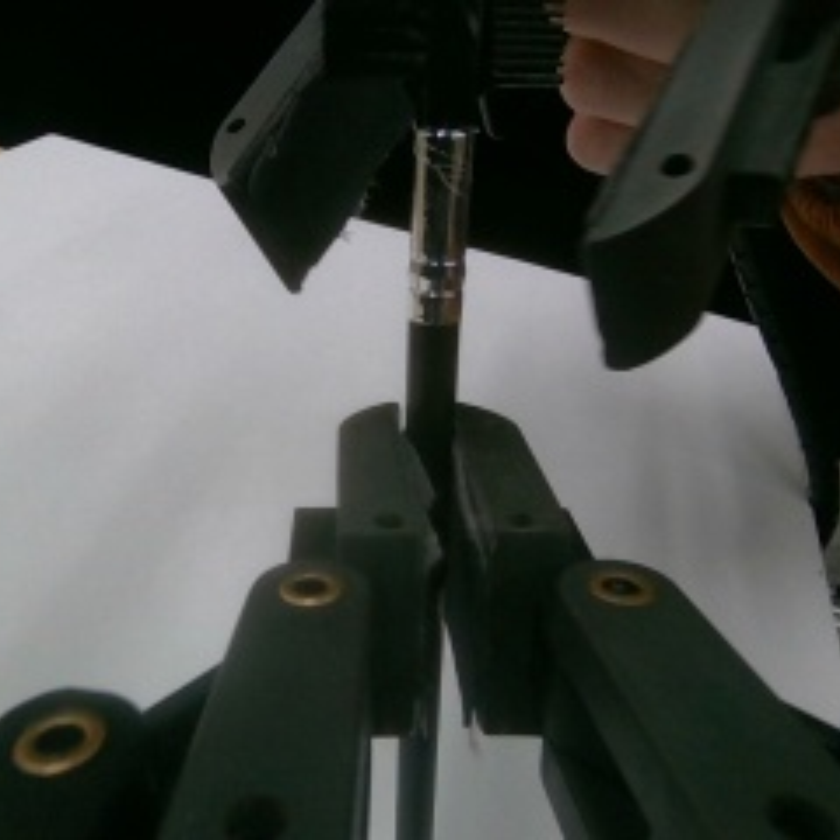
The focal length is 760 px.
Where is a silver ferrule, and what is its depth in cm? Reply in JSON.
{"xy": [446, 145], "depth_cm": 8.6}
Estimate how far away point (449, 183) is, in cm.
8.7
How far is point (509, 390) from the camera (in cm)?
35.6
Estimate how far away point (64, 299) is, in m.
0.361
